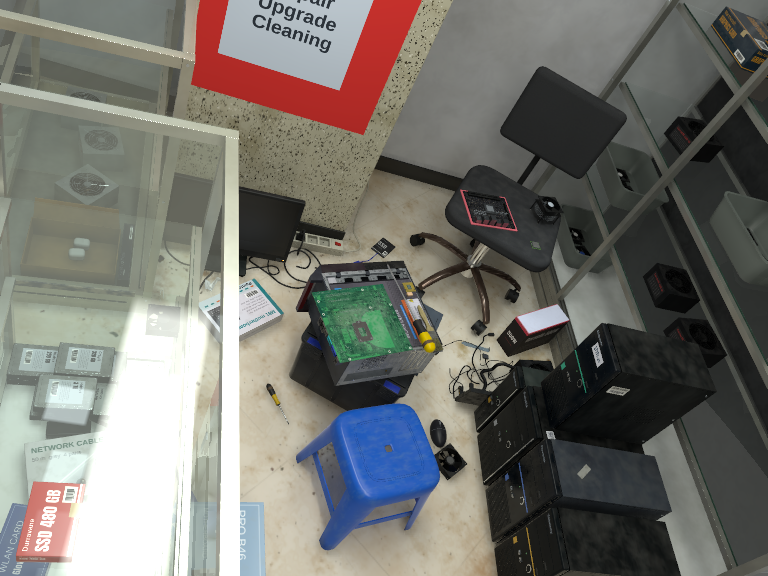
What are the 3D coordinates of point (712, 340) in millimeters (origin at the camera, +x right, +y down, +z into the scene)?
(1161, 186, 2376)

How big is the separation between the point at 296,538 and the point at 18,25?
4.899 ft

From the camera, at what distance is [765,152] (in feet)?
8.239

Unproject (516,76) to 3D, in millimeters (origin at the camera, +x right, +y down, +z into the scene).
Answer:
(561, -895, 2844)

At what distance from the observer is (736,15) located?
2.383m

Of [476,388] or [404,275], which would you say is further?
[476,388]

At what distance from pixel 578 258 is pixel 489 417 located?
1.005 m

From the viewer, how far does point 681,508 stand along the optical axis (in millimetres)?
2423

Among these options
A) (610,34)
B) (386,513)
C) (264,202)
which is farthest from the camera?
(610,34)

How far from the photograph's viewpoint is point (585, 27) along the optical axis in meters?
2.683

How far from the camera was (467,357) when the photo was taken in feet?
8.725

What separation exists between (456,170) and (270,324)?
1.321 metres

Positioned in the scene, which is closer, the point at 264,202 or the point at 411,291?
the point at 411,291

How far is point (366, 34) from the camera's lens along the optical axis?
2091 millimetres

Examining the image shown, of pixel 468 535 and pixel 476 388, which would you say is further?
pixel 476 388

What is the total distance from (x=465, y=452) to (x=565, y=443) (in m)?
0.442

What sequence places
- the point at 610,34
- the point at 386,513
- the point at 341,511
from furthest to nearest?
the point at 610,34
the point at 386,513
the point at 341,511

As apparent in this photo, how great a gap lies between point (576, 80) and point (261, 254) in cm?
153.0

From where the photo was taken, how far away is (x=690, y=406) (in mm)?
2000

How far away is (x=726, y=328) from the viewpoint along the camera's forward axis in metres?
2.534

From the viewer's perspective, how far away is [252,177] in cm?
251.8

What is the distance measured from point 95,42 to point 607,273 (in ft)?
7.944

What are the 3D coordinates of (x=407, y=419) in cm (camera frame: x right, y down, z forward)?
(7.0, 39.0, 199.4)
